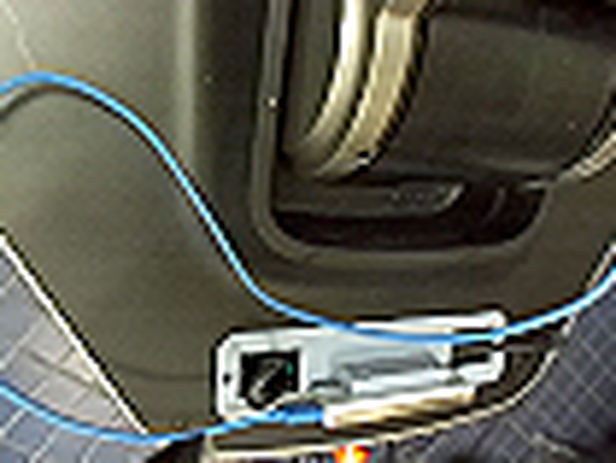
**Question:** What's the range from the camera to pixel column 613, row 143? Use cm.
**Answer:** 27.5

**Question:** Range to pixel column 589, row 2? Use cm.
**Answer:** 24.5

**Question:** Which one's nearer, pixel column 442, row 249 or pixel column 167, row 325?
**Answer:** pixel column 167, row 325

